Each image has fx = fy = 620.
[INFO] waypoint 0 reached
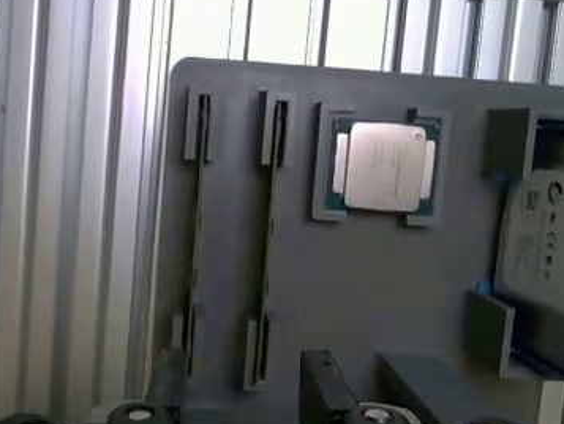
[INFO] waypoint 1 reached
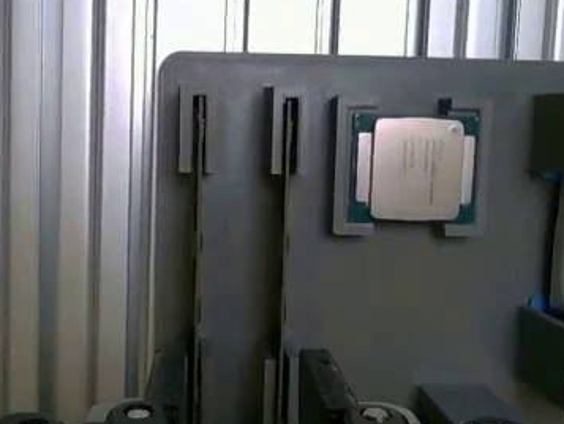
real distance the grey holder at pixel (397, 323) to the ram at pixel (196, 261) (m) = 0.093
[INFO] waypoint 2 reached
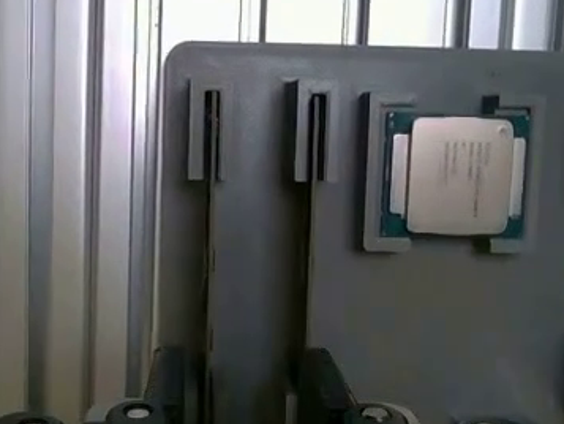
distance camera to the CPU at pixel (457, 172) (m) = 0.232
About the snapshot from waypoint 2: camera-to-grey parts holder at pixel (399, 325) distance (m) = 0.249
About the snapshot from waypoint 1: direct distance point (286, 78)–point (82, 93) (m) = 0.088
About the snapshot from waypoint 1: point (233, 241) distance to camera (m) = 0.267
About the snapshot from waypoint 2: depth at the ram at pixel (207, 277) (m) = 0.233
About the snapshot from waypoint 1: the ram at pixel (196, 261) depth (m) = 0.262
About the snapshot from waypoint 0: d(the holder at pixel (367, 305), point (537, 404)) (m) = 0.111
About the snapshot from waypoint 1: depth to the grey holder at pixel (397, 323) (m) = 0.284
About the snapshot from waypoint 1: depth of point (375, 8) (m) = 0.276
